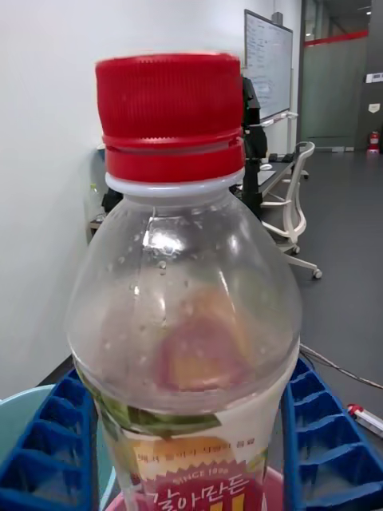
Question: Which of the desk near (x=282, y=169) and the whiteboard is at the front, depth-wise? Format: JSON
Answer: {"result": "desk"}

